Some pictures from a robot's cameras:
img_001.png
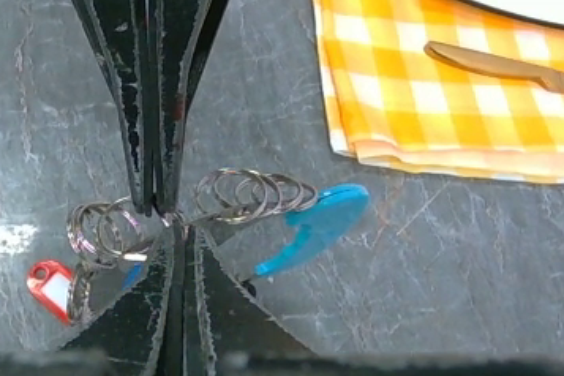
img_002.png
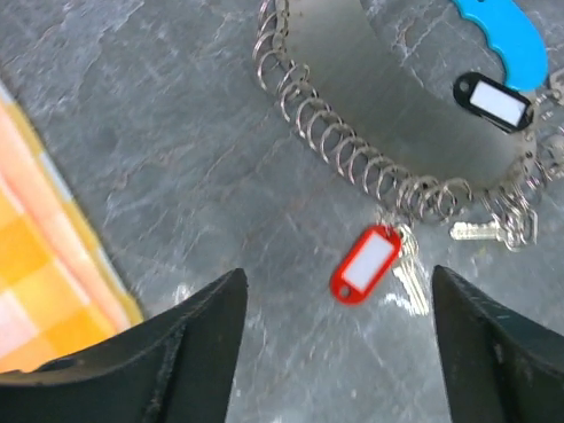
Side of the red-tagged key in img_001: left.
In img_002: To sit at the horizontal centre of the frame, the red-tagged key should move left.
